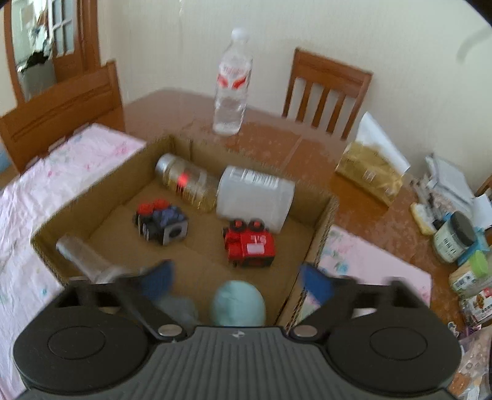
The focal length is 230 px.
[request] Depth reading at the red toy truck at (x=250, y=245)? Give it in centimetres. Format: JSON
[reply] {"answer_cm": 23.7}
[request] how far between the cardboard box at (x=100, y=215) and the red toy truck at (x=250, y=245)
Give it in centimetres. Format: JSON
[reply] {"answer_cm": 19.0}
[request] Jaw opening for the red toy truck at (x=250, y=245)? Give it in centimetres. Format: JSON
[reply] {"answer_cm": 5.3}
